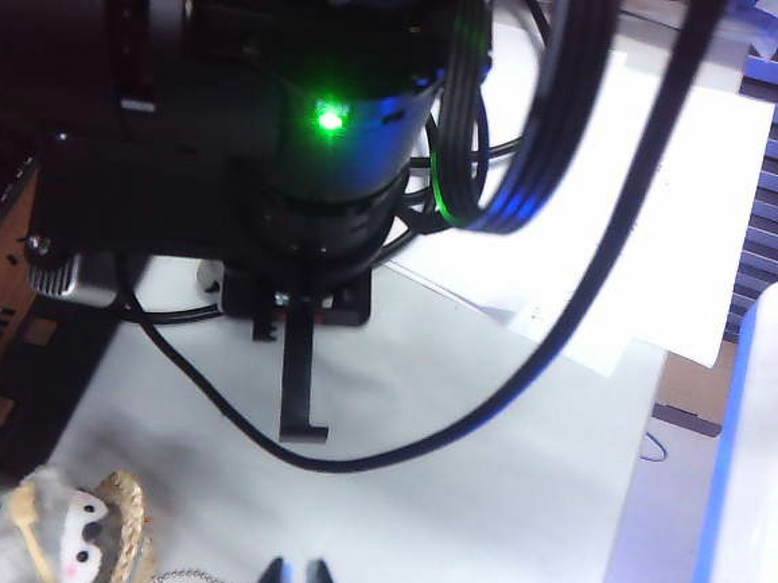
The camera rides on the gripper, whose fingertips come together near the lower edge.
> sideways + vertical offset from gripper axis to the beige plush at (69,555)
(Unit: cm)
left: 9.9; down: 10.7
